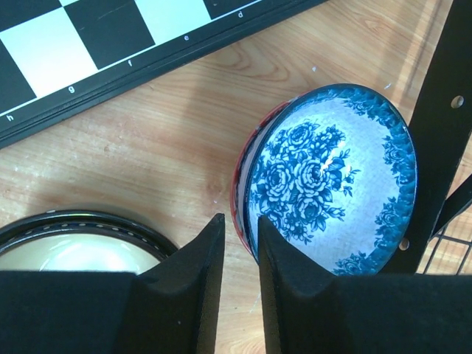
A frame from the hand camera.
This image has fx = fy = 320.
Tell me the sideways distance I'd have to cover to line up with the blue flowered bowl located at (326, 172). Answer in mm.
52 mm right.
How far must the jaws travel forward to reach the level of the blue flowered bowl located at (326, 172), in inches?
Approx. 1.9 in.
